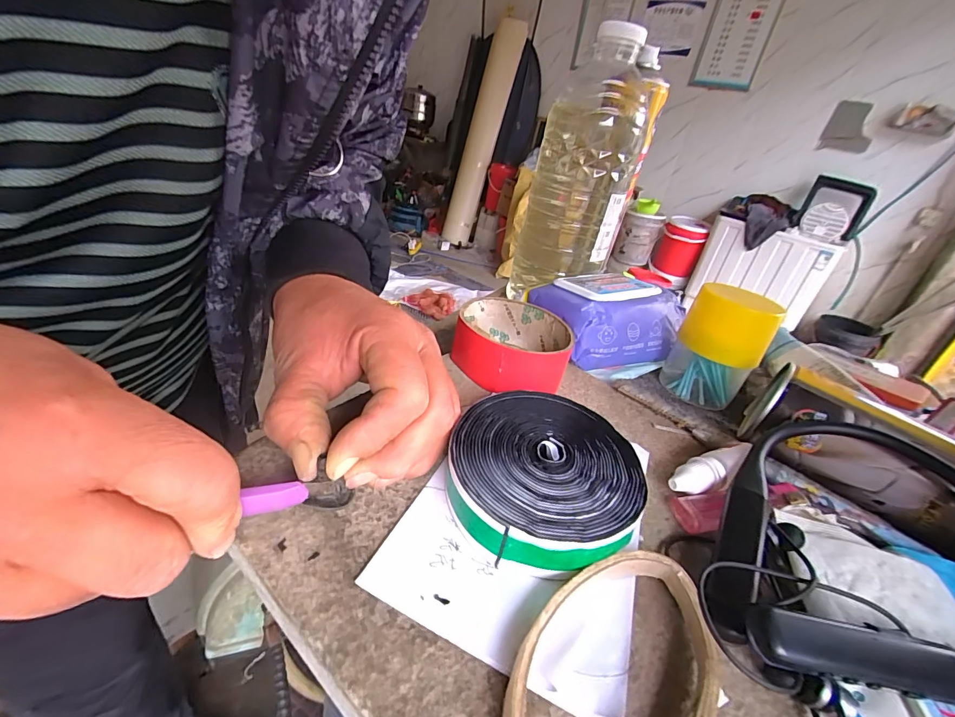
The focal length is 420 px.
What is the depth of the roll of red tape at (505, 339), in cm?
30.1
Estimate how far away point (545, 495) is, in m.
0.196
